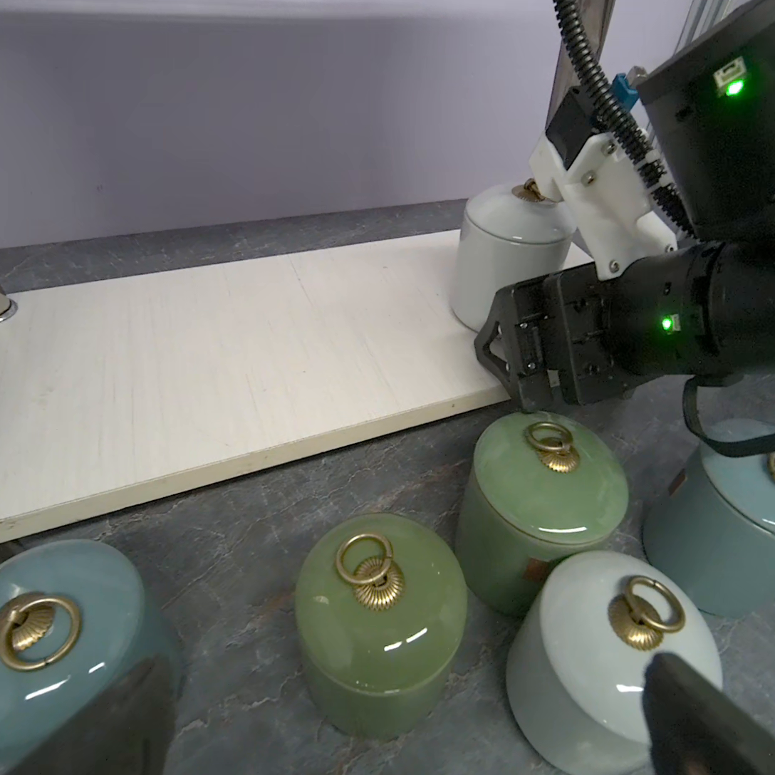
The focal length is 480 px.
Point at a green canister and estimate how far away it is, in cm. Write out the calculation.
Location: (379, 584)
Opposite edges: (297, 626), (464, 626)
Span in pixels = 464 - 297 = 167 px
Real span ≈ 6.8 cm
Distance from the camera = focal length × real span / span in pixels = 480 × 6.8 / 167 = 19.5 cm
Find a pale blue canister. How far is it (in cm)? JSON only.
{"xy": [55, 622], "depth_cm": 18.1}
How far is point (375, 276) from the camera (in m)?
0.400
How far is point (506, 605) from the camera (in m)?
0.273
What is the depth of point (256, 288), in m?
0.377
